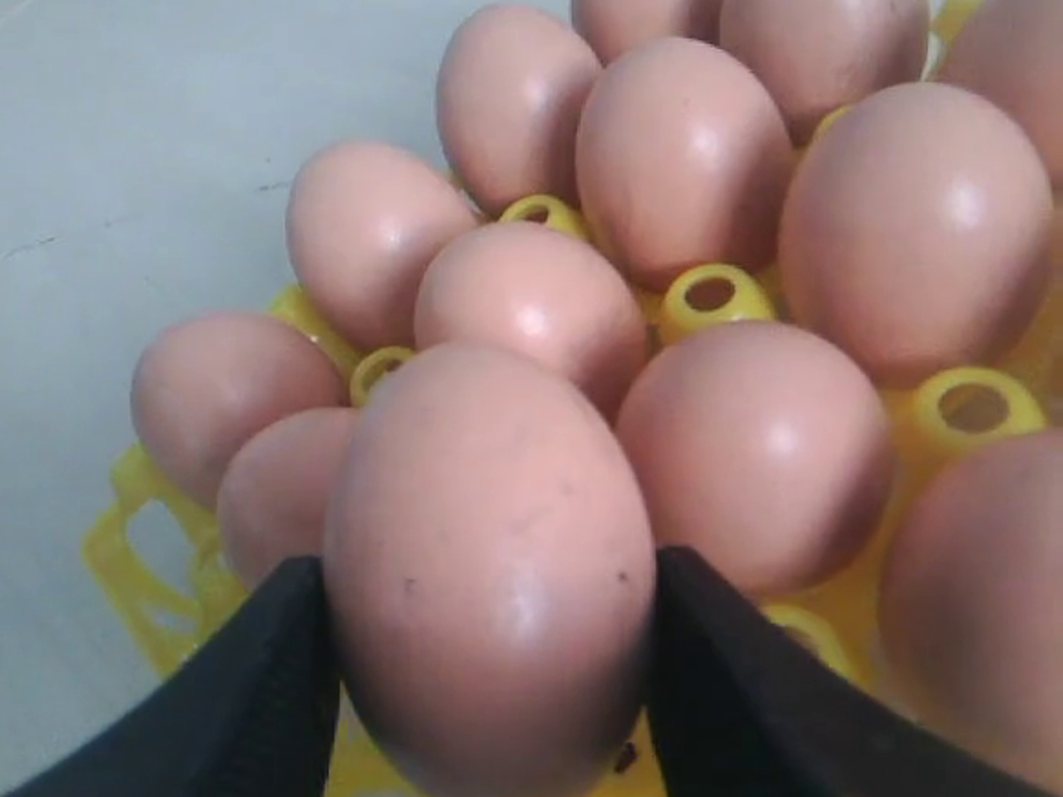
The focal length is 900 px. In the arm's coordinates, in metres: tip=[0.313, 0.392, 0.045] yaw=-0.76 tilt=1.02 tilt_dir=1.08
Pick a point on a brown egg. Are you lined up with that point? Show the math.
Brown egg: at (490, 578)
Spot straight below the gripper: (487, 621)
Gap right in the picture: about 0.010 m
Gap up in the picture: about -0.005 m (measured in the arm's xy plane; from this camera angle, the point appears above the landing spot)
Picture right, in the arm's axes = (cos(yaw), sin(yaw)) = (cos(-0.76), sin(-0.76)) = (0.725, -0.689)
Picture up, in the arm's axes = (-sin(yaw), cos(yaw)) = (0.689, 0.725)
Move = gap right * picture right + gap up * picture up = 0.010 * (0.725, -0.689) + (-0.005) * (0.689, 0.725) = (0.004, -0.011) m
Target = tip + move = (0.313, 0.392) + (0.004, -0.011) = (0.317, 0.381) m
Length of the move = sqrt(0.004^2 + (-0.011)^2) = 0.012 m
Lined up (within 0.02 m)? 0.012 < 0.02, so yes
